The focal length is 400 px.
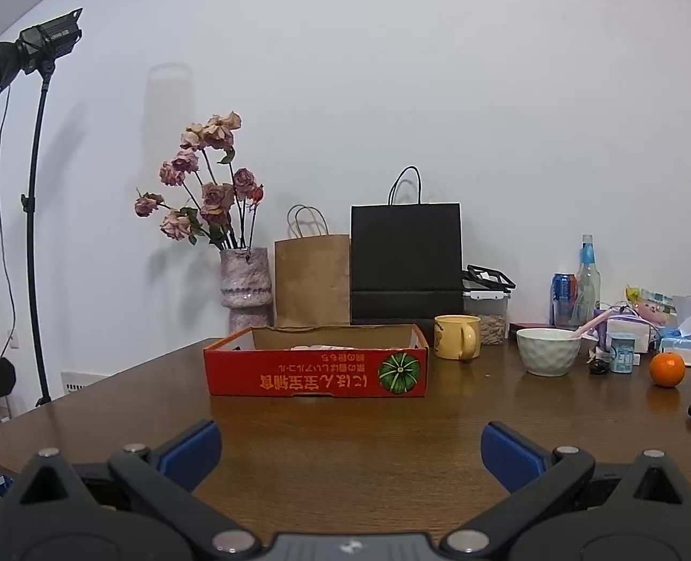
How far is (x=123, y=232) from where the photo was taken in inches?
45.43

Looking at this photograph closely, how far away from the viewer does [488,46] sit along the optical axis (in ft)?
3.009

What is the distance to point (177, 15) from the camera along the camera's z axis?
1096 millimetres

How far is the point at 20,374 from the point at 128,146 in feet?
3.700

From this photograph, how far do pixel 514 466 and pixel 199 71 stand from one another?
52.20 inches

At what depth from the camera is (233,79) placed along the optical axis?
1.062 metres

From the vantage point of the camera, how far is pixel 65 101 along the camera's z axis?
120.5 cm

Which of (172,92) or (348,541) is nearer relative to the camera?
(348,541)

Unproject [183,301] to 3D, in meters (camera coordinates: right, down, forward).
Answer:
(-0.478, 0.055, 1.117)

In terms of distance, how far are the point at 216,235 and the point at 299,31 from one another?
2.165 feet

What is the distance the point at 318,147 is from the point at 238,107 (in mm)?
288

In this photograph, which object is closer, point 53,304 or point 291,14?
point 291,14

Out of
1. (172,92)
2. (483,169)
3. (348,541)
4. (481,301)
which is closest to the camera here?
(348,541)

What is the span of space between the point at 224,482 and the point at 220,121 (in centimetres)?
68.5

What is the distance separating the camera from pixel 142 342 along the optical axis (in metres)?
1.155

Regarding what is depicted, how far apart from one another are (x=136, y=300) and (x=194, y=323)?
235 millimetres

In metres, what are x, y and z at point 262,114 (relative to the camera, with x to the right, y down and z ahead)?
(-0.231, -0.473, 1.046)

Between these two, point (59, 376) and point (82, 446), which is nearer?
point (82, 446)

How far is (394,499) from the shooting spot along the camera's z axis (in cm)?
28.0

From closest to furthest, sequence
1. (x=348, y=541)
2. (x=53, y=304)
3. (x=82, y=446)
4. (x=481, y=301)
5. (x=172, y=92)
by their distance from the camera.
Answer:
(x=348, y=541), (x=82, y=446), (x=481, y=301), (x=172, y=92), (x=53, y=304)

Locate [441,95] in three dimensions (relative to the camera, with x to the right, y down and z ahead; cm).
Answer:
(24.6, -49.1, 95.0)

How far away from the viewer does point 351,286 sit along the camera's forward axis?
0.920 meters

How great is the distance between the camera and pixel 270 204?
105.0 cm
